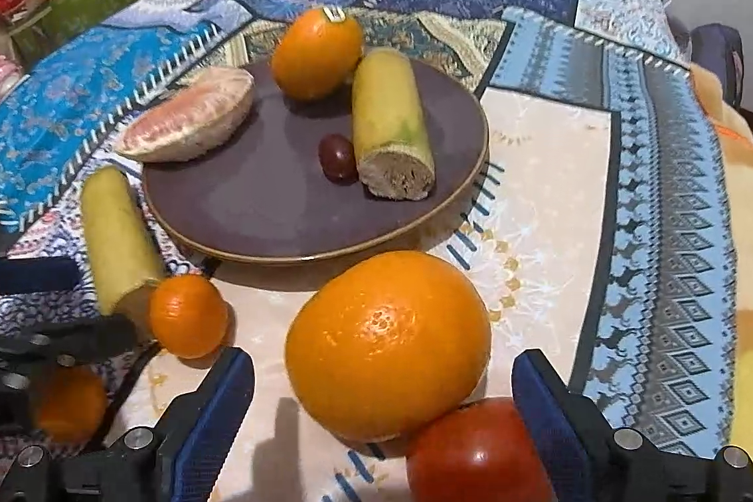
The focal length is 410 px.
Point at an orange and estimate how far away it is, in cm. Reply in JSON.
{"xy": [390, 344], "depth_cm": 10.3}
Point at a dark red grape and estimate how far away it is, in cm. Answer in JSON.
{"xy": [334, 149], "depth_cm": 20.0}
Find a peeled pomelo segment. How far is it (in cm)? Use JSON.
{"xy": [202, 117], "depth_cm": 20.7}
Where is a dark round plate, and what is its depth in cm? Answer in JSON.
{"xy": [257, 198], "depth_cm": 20.2}
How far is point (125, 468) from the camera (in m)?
0.06
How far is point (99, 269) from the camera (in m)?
0.16
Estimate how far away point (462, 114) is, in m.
0.22
